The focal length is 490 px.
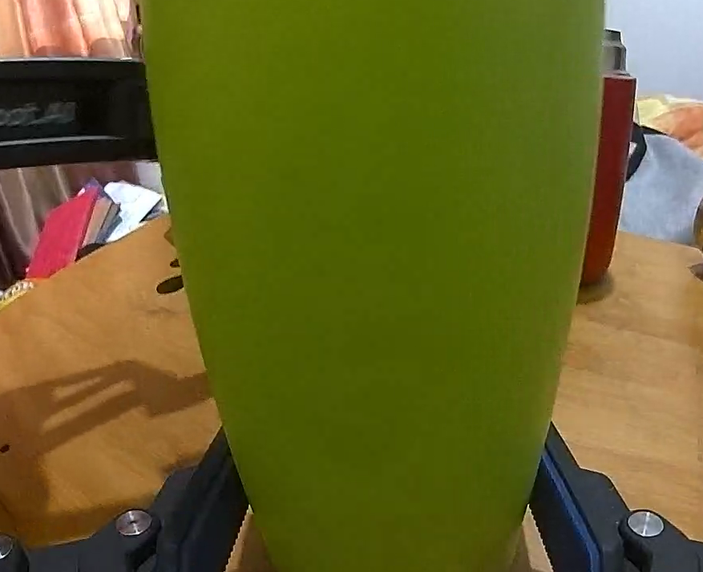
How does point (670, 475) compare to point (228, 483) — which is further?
point (670, 475)

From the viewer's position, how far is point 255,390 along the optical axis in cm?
6.7

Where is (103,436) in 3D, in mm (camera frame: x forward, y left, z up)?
(164, 94, -55)

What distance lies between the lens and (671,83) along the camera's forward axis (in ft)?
4.300

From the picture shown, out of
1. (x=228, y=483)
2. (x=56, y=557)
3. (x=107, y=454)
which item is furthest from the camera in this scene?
(x=107, y=454)

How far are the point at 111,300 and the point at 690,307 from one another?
0.309 metres

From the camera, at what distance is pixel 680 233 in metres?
0.372

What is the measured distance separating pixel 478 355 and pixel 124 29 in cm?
213.0

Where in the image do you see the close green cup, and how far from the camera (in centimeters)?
[370,171], 4.8 centimeters

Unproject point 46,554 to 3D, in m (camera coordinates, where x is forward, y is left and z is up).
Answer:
(0.067, 0.057, -0.048)

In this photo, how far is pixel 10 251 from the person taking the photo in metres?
1.494

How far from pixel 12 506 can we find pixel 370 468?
0.491 ft

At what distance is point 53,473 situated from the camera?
0.481 feet

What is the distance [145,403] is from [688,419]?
209 millimetres

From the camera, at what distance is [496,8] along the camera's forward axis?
42mm

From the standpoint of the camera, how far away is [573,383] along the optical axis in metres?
0.174

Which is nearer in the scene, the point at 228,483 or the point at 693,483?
the point at 228,483

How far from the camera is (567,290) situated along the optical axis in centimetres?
6.5
